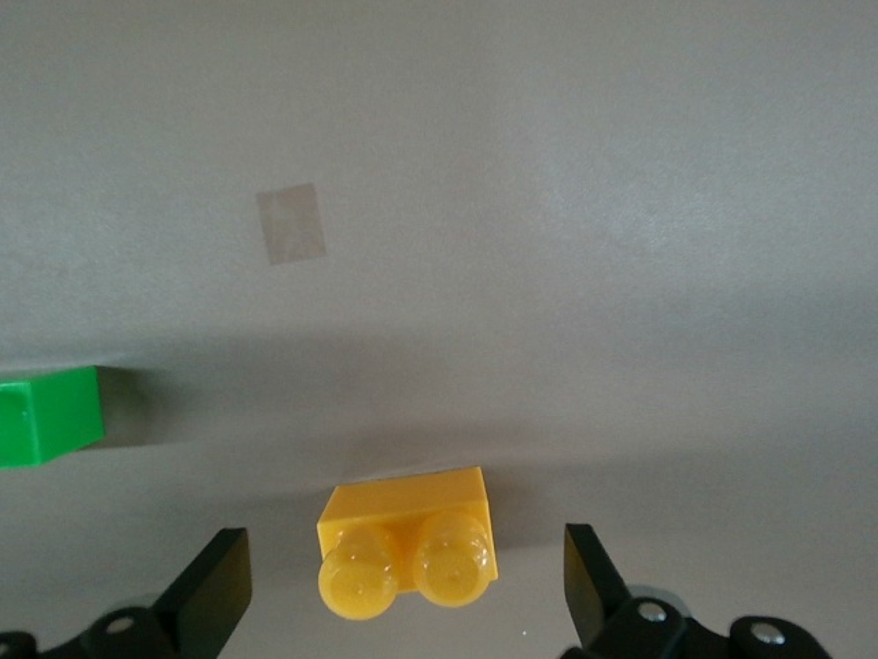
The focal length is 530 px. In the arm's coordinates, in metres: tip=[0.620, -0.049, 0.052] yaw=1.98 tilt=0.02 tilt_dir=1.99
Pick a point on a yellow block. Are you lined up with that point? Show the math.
Yellow block: pixel (406, 534)
Spot straight below the gripper: (414, 487)
Offset right in the image ≈ -0.003 m
Offset up in the image ≈ -0.011 m
Image right, in the arm's axes = (cos(yaw), sin(yaw)) = (cos(1.98), sin(1.98)) = (-0.398, 0.917)
Image up, in the arm's axes = (-sin(yaw), cos(yaw)) = (-0.917, -0.398)
Move = offset right × image right + offset up × image up = -0.003 × (-0.398, 0.917) + (-0.011) × (-0.917, -0.398) = (0.011, 0.002) m
New position = tip + move = (0.620, -0.049) + (0.011, 0.002) = (0.631, -0.047) m
Length of the move = √(0.011² + 0.002²) = 0.011 m
Lined up (within 0.02 m)? 0.011 < 0.02, so yes
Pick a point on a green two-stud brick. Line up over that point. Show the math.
Green two-stud brick: pixel (50, 412)
Spot straight below the gripper: (414, 487)
Offset right in the image ≈ -0.131 m
Offset up in the image ≈ 0.034 m
Image right, in the arm's axes = (cos(yaw), sin(yaw)) = (cos(1.98), sin(1.98)) = (-0.398, 0.917)
Image up, in the arm's axes = (-sin(yaw), cos(yaw)) = (-0.917, -0.398)
Move = offset right × image right + offset up × image up = -0.131 × (-0.398, 0.917) + 0.034 × (-0.917, -0.398) = (0.021, -0.134) m
New position = tip + move = (0.620, -0.049) + (0.021, -0.134) = (0.641, -0.183) m
Length of the move = √(0.021² + (-0.134)²) = 0.136 m
Lined up before the move (within 0.02 m)? 0.136 ≥ 0.02, so no
